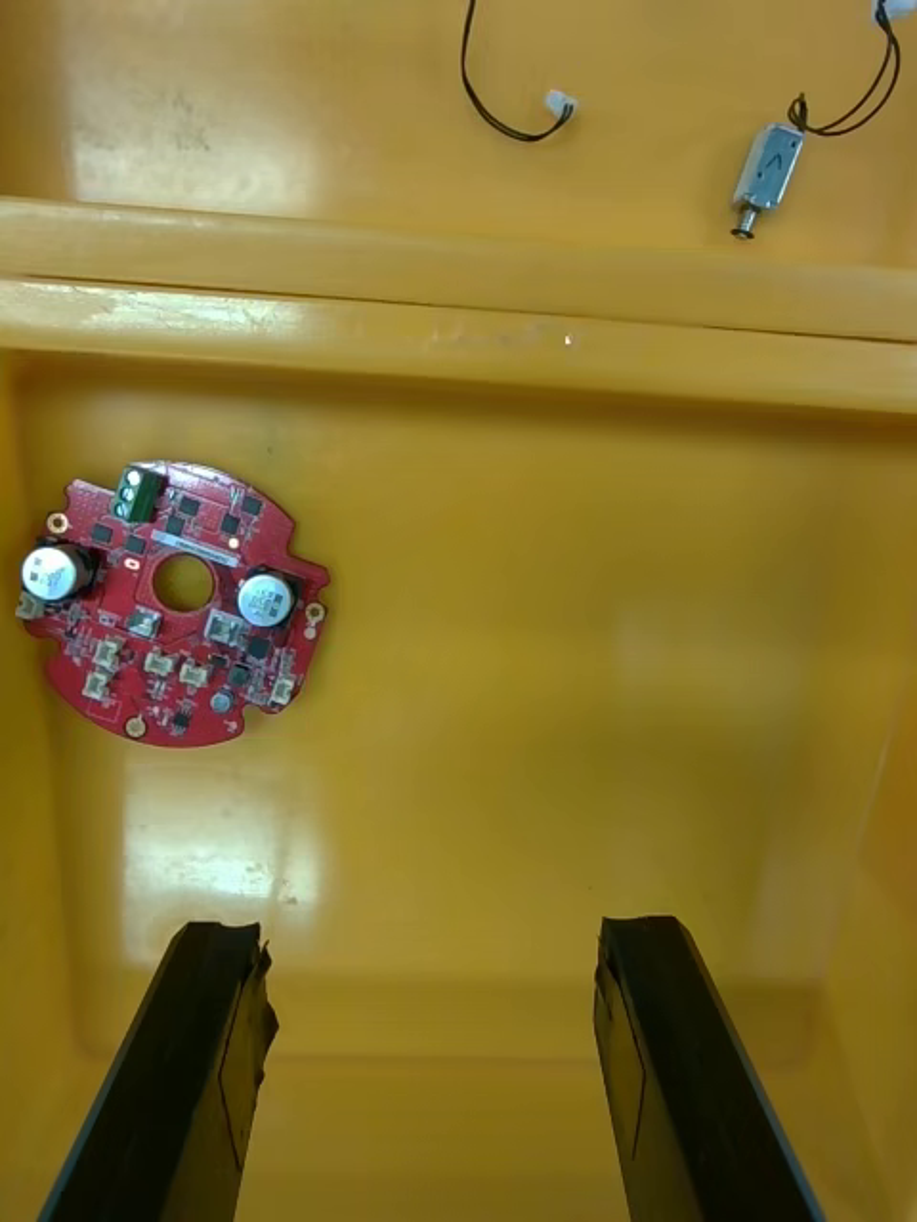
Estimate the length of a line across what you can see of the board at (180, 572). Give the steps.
Actual span ≈ 9.0 cm
Endpoints: (126, 735), (214, 471)
Span in the image = √((214 - 126)² + (735 - 471)²) = 278 px
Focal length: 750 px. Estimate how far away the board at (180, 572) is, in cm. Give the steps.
Distance = focal length · actual span / span in the image = 750 · 9.0 / 278 = 24.3 cm
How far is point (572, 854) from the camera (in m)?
0.28
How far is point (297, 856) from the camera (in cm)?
27.7
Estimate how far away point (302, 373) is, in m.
0.17
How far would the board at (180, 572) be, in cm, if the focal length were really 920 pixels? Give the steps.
Distance = focal length · actual span / span in the image = 920 · 9.0 / 278 = 29.8 cm
